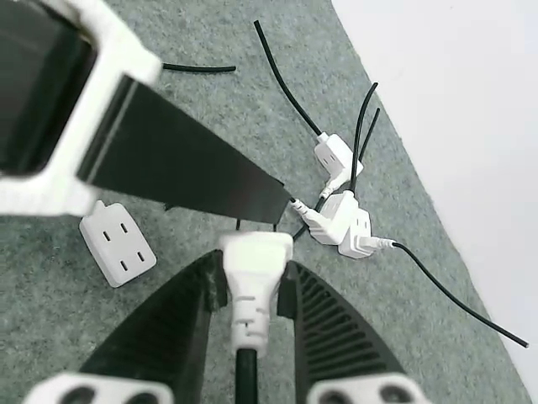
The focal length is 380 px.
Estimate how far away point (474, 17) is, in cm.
46.2
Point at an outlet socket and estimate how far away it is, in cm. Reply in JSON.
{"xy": [118, 244], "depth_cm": 26.1}
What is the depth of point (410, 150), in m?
0.534
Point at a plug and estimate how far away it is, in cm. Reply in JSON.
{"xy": [253, 253], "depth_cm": 13.1}
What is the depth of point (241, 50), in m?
0.415
